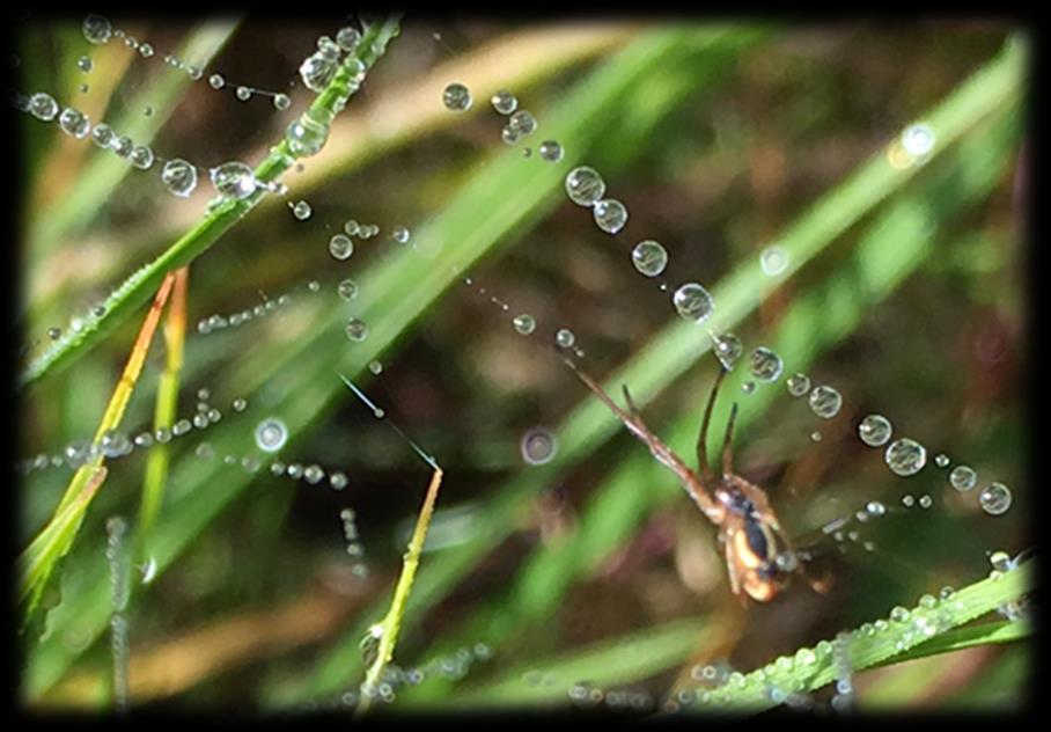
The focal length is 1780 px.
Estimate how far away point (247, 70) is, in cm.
10.3
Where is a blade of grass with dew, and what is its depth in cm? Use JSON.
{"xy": [684, 338], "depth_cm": 9.0}
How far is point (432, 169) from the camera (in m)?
0.10
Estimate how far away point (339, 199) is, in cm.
10.2
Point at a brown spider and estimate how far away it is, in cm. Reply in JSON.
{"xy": [724, 502], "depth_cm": 8.1}
